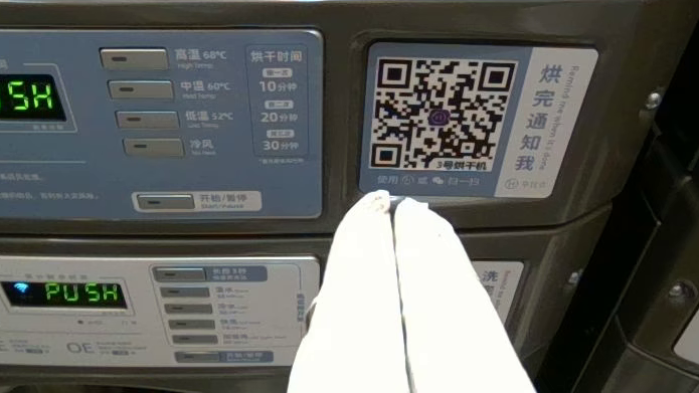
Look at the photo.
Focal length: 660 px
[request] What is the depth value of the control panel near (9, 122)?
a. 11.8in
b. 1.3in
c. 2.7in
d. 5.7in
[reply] a
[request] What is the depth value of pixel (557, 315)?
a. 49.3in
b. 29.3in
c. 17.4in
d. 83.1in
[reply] c
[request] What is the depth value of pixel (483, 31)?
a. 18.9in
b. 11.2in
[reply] b
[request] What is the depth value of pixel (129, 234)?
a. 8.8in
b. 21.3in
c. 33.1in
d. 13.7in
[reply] d
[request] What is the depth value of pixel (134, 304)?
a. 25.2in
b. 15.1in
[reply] b
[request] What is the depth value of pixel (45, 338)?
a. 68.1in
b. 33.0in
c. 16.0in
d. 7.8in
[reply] c
